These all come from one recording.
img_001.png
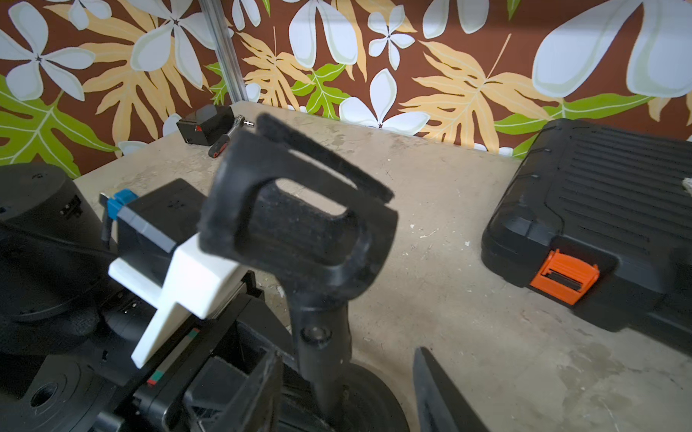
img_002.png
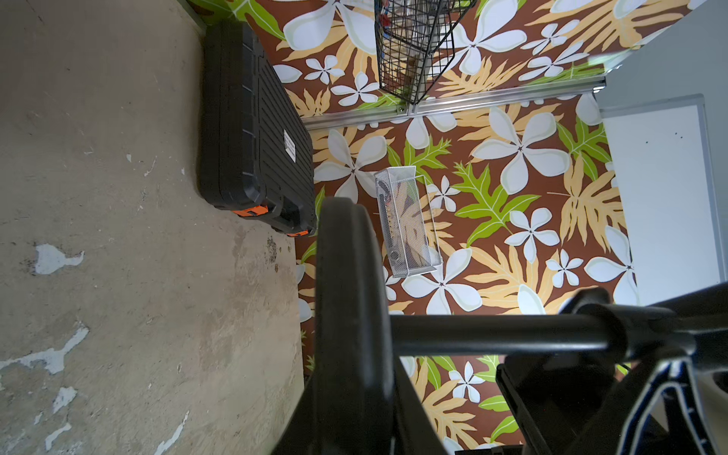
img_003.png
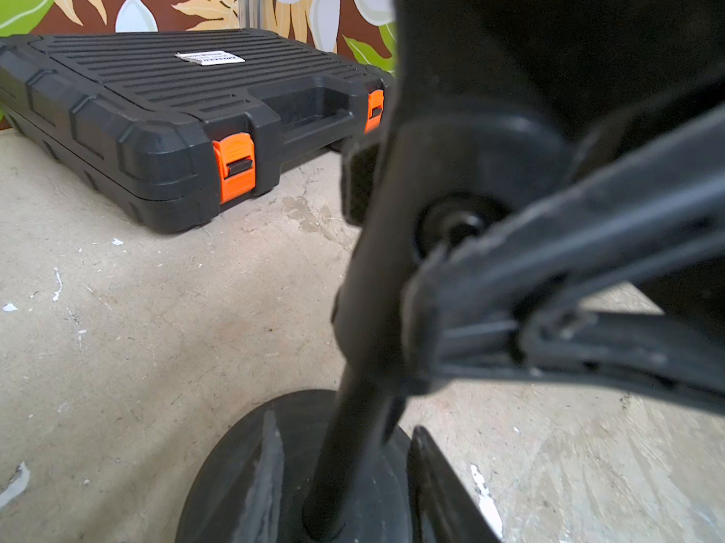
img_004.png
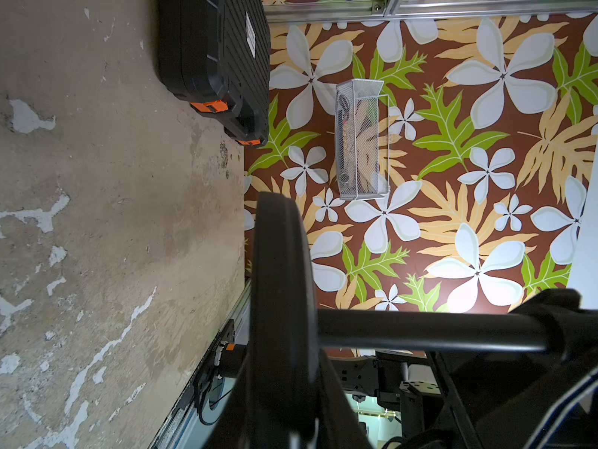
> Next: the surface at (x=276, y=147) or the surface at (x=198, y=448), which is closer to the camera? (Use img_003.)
the surface at (x=198, y=448)
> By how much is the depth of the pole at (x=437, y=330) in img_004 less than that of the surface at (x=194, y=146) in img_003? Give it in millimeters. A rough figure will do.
110mm
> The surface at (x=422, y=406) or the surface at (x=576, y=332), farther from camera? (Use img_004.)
the surface at (x=422, y=406)
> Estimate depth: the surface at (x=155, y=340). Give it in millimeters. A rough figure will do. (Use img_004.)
336mm
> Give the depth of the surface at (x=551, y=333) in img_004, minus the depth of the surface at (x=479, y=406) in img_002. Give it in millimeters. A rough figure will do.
-586mm
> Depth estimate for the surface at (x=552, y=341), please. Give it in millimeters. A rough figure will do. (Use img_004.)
122mm
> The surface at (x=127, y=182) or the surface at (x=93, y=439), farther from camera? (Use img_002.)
the surface at (x=127, y=182)
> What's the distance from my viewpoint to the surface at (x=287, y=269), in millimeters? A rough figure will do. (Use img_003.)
259mm
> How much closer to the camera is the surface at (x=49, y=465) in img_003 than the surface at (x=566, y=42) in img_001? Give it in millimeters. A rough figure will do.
227mm
